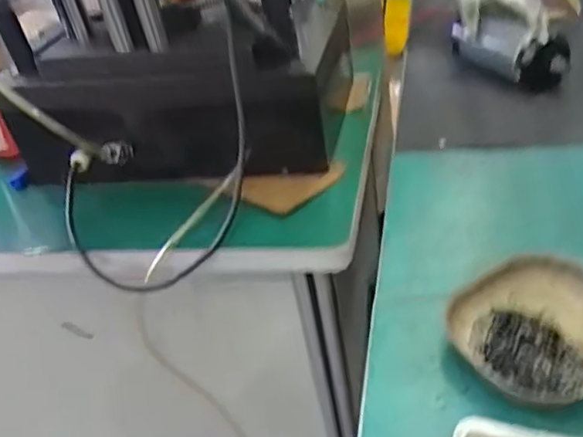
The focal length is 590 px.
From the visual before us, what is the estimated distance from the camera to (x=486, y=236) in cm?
59.0

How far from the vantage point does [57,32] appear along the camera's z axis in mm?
841

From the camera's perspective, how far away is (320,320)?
2.460ft

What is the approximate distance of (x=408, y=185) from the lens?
0.687 m

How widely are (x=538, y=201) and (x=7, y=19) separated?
629 millimetres

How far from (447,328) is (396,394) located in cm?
7.6

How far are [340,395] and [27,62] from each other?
56.9cm

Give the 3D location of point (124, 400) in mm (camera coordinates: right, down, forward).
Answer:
(-244, 270, 896)

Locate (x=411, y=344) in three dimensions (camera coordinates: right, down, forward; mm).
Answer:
(105, 110, 504)

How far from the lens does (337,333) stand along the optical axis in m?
0.757

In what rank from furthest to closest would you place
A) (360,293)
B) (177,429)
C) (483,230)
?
(177,429) → (360,293) → (483,230)

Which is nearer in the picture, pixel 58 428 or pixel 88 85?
pixel 88 85

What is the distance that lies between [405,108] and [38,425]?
774mm

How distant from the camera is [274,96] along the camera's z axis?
0.666 m

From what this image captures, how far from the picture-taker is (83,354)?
84.3 centimetres

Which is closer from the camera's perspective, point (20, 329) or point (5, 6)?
point (5, 6)

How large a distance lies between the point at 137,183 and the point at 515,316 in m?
0.500

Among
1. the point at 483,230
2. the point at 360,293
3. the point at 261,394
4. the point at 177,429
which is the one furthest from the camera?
the point at 177,429

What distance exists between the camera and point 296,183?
71.0cm

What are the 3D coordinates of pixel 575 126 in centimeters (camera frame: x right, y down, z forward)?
(42.2, -13.7, 84.8)

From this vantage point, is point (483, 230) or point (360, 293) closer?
point (483, 230)

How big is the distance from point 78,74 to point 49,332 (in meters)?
0.342

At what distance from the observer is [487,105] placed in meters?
0.859
